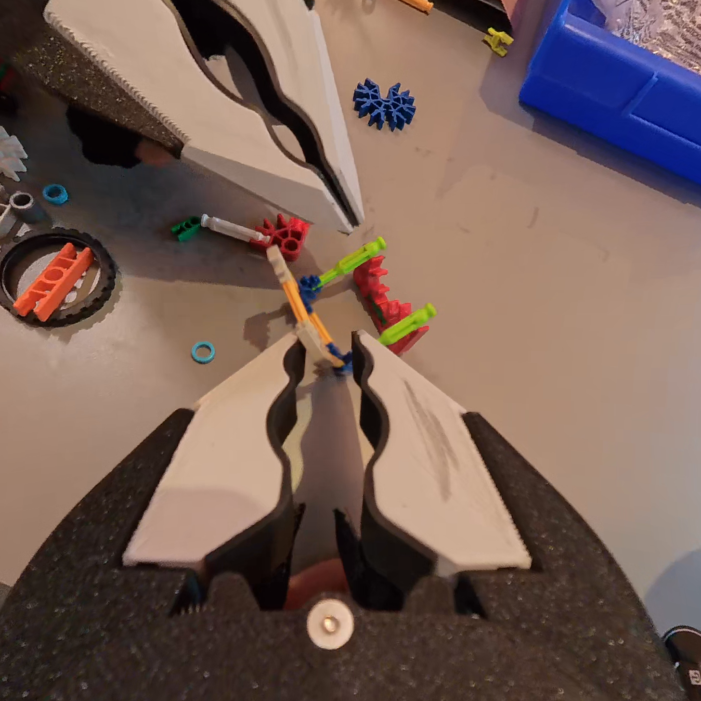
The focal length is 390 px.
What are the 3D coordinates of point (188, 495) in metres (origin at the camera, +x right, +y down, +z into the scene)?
(-0.031, 0.028, 0.070)

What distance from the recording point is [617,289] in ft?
0.759

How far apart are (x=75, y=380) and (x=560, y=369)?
22.1cm

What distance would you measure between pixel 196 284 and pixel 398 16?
255 mm

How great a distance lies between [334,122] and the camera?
0.138m

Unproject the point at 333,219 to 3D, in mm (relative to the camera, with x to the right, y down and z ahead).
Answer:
(-7, -48, 150)

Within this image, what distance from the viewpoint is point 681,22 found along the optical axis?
10.37 inches

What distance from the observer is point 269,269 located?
0.188 meters

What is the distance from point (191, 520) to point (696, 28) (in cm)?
38.3

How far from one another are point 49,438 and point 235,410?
0.318ft

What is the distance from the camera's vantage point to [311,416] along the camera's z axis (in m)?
0.163

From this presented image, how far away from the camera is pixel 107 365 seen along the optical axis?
153mm

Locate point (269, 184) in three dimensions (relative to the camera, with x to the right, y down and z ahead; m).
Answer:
(-0.028, -0.055, 0.134)

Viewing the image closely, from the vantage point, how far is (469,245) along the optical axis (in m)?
0.221

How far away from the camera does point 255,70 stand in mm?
131

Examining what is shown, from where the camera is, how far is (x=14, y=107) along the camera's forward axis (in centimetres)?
18.7
